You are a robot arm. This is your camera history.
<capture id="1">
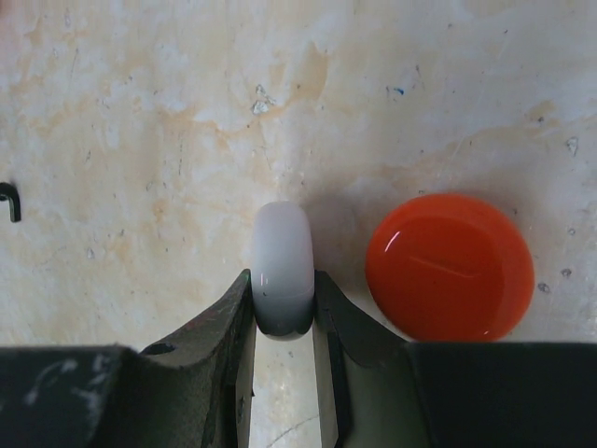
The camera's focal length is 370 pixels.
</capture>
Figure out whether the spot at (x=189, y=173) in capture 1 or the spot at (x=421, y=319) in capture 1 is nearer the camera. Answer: The spot at (x=421, y=319) in capture 1.
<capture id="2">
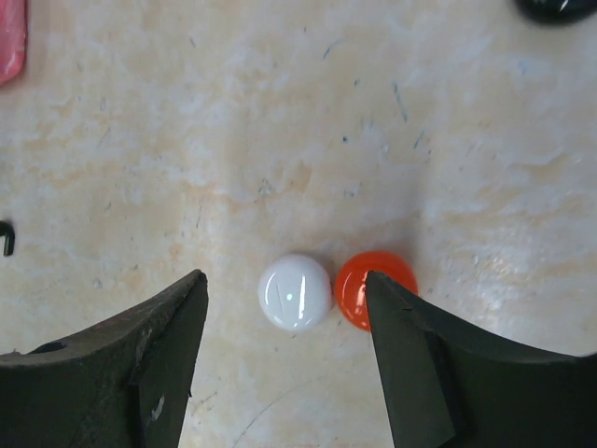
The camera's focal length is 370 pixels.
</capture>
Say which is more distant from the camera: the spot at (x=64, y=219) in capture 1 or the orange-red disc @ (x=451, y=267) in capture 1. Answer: The spot at (x=64, y=219) in capture 1.
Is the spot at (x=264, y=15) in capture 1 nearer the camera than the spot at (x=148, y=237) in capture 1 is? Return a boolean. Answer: True
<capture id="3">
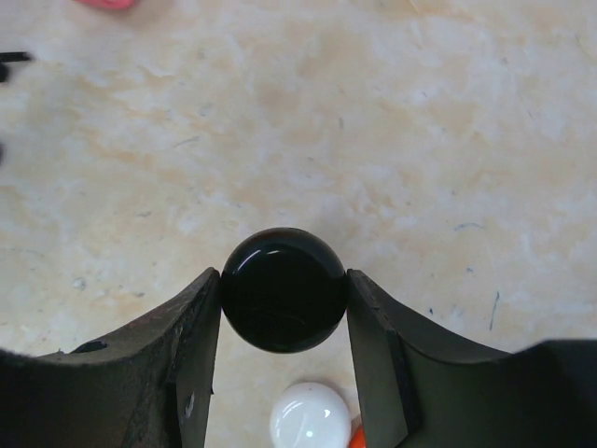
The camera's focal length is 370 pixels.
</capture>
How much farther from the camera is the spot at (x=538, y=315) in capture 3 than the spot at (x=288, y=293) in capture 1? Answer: 116 mm.
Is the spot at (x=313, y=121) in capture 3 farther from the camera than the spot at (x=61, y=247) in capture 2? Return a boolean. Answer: False
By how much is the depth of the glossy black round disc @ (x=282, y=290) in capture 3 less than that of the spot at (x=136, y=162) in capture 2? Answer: 150 mm.
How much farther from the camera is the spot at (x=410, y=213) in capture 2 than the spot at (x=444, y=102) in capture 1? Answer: 106 mm.
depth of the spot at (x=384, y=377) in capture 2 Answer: 118 mm.
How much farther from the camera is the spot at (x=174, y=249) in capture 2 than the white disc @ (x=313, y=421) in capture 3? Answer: 63 mm.
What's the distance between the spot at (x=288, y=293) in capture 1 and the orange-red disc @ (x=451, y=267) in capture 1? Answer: 48 mm.
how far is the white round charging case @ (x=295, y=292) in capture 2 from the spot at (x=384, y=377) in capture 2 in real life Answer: 112 mm.
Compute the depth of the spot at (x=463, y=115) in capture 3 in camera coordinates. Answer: 232 mm.
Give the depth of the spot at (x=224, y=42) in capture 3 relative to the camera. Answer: 244 mm.
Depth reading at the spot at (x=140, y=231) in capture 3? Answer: 245 mm.
